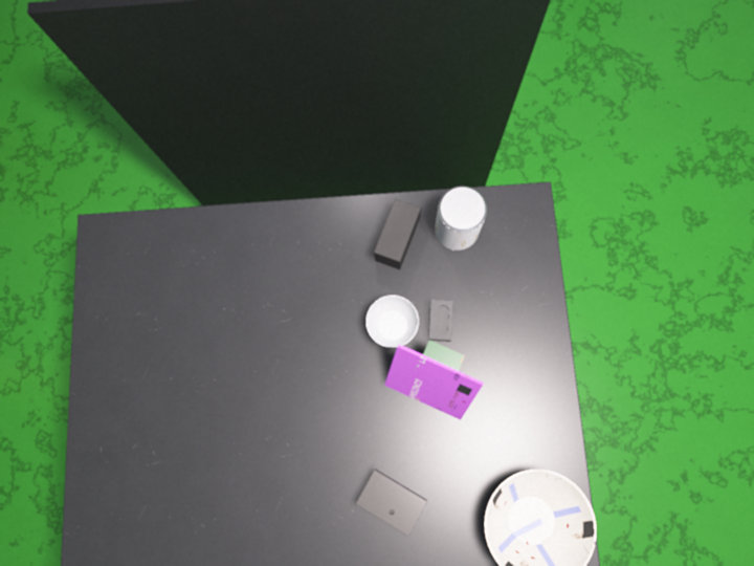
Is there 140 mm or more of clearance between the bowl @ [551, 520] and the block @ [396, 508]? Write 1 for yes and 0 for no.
0
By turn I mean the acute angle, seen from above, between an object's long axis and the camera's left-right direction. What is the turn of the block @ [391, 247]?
69 deg
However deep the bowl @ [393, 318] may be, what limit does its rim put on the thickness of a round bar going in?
80 mm
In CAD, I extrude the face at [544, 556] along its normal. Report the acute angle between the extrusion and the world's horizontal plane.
37 deg
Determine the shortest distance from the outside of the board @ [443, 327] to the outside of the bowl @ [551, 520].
225 mm
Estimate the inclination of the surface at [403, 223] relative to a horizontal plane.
0 deg
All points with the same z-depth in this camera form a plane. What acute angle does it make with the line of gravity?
77 deg
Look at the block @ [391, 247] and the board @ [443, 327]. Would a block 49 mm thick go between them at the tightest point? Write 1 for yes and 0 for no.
1
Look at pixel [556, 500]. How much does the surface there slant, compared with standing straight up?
38 deg
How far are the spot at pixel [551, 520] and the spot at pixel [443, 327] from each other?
335 mm
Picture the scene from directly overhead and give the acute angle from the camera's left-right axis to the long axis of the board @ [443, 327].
86 deg
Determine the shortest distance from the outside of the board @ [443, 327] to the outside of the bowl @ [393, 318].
25 mm
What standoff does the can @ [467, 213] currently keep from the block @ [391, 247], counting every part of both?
28 mm
